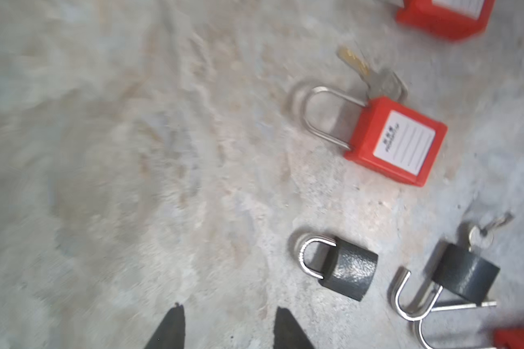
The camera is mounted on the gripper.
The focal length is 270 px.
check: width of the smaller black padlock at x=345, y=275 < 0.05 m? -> Yes
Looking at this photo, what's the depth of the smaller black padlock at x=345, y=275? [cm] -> 17.5
